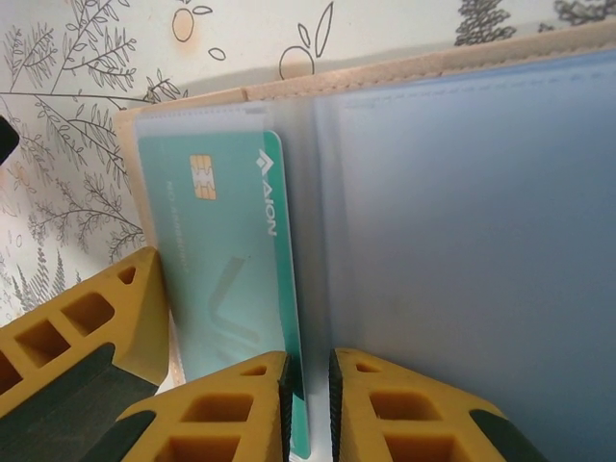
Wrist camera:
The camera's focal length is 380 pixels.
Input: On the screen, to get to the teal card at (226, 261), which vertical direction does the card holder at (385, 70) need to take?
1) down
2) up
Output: 1
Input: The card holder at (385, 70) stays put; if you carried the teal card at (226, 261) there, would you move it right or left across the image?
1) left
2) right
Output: 2
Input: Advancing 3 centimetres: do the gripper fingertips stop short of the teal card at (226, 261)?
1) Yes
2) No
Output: 2
